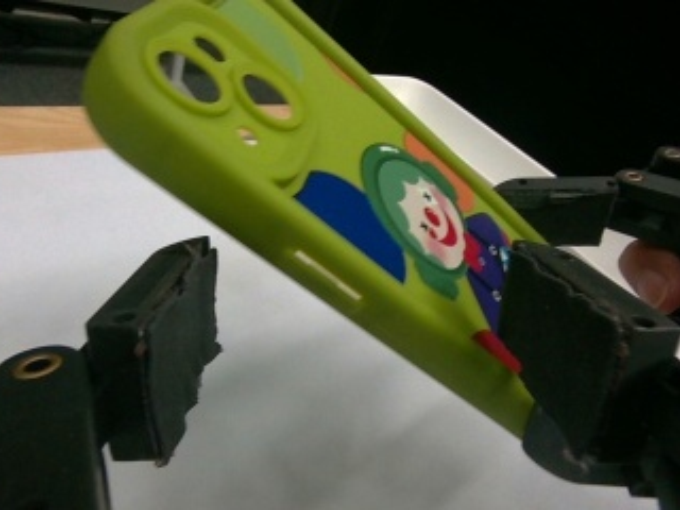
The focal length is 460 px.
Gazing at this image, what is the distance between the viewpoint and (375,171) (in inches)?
4.42

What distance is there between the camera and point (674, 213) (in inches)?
5.62

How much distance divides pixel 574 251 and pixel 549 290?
328 millimetres

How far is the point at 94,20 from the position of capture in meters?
1.863

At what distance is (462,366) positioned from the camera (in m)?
0.099

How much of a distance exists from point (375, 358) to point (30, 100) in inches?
61.73

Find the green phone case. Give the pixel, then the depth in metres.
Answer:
(324,200), 0.091 metres

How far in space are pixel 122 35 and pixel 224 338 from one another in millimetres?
206

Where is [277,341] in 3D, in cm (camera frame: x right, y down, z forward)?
(-3.8, 5.1, 27.4)

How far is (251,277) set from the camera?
303 millimetres

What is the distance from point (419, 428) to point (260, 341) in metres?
0.105

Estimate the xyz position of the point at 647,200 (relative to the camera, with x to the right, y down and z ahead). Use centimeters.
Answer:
(9.5, -1.7, 14.8)

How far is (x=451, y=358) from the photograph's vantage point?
3.91 inches

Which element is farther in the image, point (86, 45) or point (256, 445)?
point (86, 45)

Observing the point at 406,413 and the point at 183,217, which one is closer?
the point at 406,413

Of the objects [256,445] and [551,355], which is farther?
[256,445]

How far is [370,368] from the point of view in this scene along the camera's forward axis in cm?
28.7

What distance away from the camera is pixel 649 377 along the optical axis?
2.79 inches
